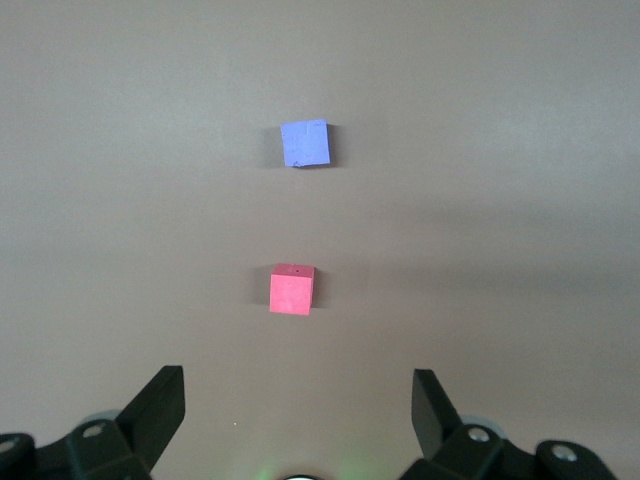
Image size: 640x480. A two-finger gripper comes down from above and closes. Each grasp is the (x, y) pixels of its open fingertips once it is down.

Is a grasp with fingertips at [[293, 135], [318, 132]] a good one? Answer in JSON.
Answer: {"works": false, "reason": "too_narrow"}

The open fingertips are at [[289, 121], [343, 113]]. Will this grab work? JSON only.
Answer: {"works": false, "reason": "finger_hits_object"}

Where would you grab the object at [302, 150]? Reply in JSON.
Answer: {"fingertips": [[278, 147], [335, 141]]}

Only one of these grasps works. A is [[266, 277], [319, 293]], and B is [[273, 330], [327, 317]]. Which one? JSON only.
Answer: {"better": "A", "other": "misses"}

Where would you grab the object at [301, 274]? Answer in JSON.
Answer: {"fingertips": [[266, 285], [318, 290]]}

